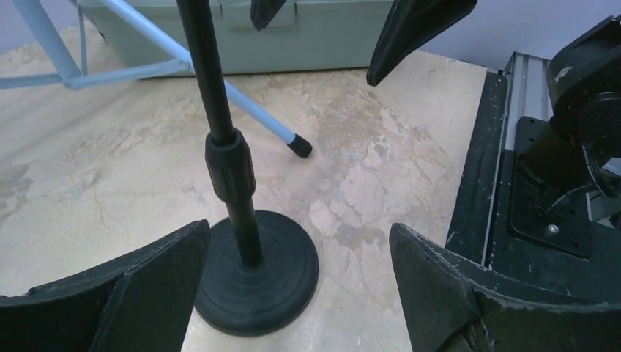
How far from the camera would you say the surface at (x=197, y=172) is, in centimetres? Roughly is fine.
35
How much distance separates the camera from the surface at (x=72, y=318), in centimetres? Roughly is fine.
6
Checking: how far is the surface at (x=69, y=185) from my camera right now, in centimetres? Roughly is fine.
33
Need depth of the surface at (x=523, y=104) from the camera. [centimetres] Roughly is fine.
45
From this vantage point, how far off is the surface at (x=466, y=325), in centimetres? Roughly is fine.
8
